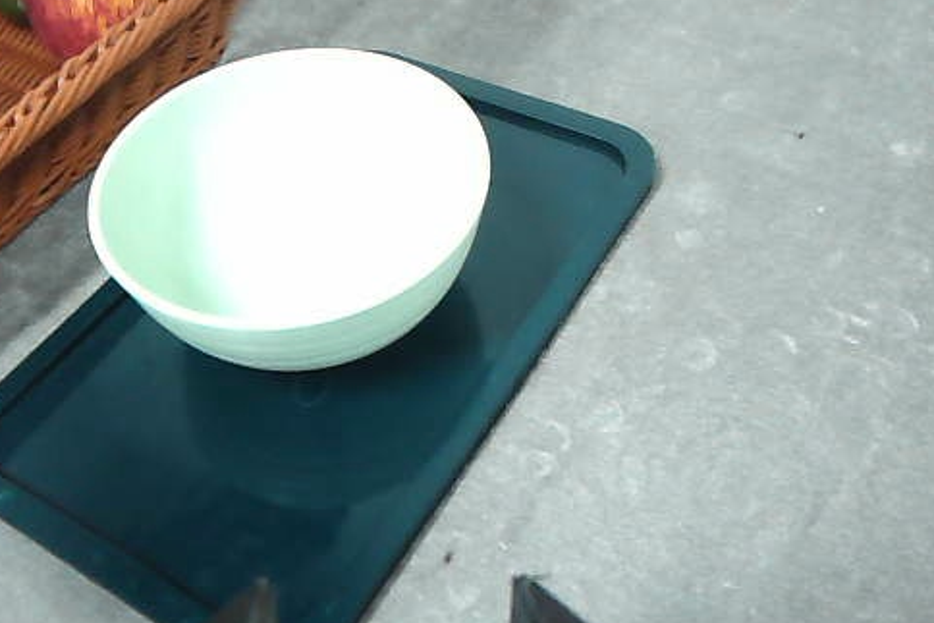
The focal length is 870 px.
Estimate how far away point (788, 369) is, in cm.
30.6
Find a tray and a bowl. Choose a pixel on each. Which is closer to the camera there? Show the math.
Tray: pixel (186, 477), depth ≈ 29.8 cm
Bowl: pixel (288, 203), depth ≈ 34.6 cm
Comparison: 29.8 < 34.6
Answer: tray
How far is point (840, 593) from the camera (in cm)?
26.1
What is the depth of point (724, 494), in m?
0.281
